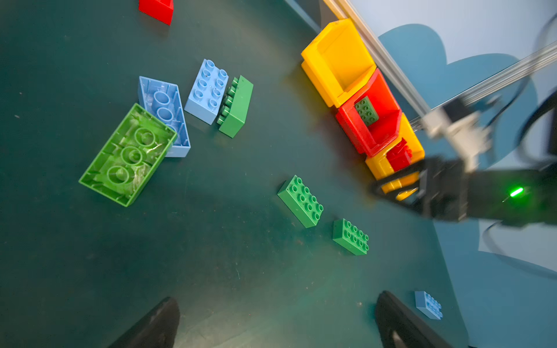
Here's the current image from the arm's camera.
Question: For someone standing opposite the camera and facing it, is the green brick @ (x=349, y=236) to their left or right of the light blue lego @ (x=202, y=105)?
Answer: left

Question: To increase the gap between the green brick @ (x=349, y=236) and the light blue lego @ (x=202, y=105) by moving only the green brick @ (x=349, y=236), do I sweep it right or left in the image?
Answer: right

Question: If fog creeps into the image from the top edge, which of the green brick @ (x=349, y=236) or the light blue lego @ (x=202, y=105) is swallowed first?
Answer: the light blue lego

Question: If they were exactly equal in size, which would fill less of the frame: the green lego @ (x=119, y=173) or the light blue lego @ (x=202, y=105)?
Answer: the light blue lego

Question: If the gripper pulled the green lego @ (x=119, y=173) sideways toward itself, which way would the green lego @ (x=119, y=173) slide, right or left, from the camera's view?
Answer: right

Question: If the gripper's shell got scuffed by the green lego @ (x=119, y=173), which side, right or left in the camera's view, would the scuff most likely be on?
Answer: left

